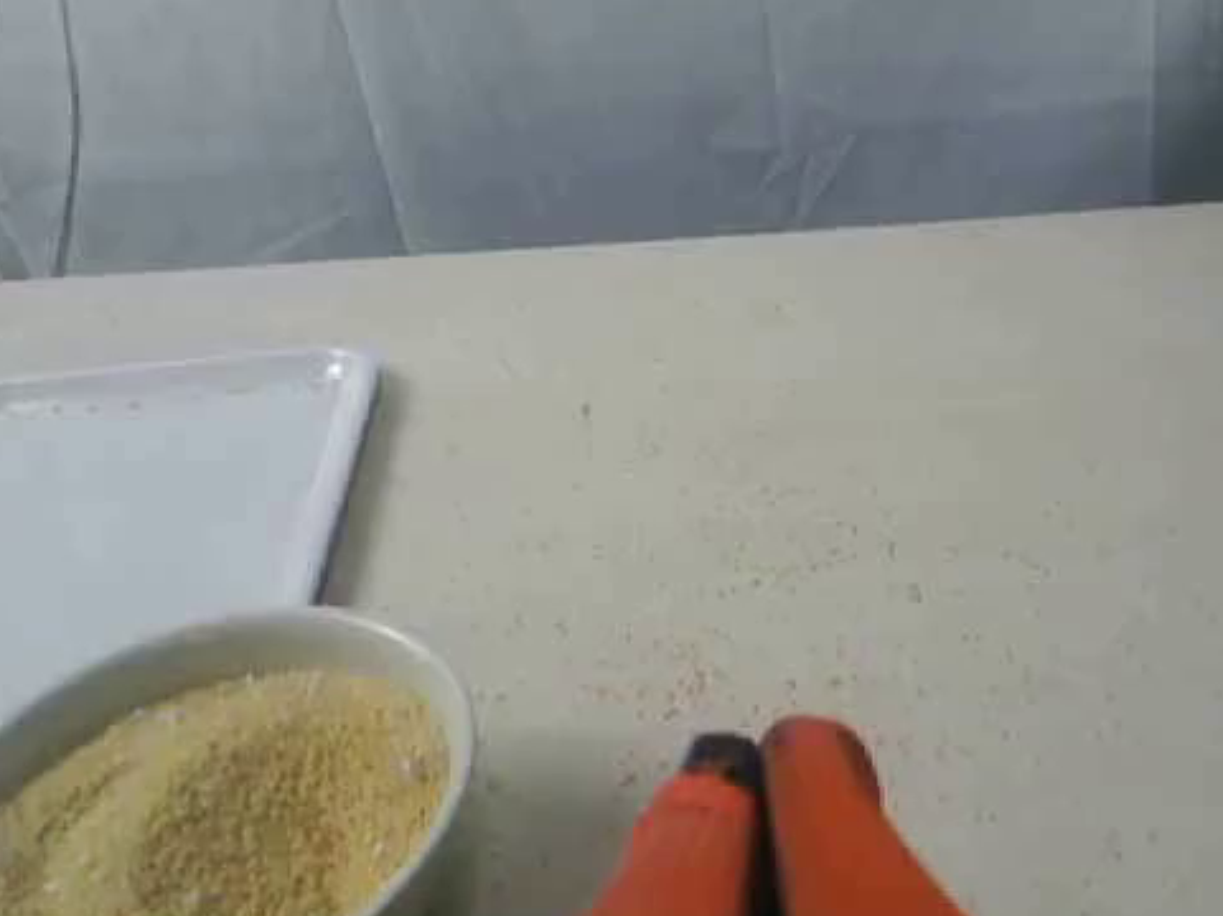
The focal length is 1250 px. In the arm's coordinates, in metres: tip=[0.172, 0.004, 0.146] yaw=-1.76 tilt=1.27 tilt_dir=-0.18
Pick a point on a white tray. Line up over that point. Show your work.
White tray: pixel (158, 477)
Where the gripper would land: below the image
Error right in the image ≈ -0.237 m
Error up in the image ≈ 0.326 m
Image right, in the arm's axes = (cos(yaw), sin(yaw)) = (cos(-1.76), sin(-1.76)) = (-0.188, -0.982)
Image up, in the arm's axes = (-sin(yaw), cos(yaw)) = (0.982, -0.188)
Move = error right × image right + error up × image up = -0.237 × (-0.188, -0.982) + 0.326 × (0.982, -0.188) = (0.365, 0.171) m
Target = tip + move = (0.172, 0.004) + (0.365, 0.171) = (0.537, 0.175) m
Distance to move = √(0.365² + 0.171²) = 0.403 m
Lined up before moving (within 0.02 m)? 0.403 ≥ 0.02, so no
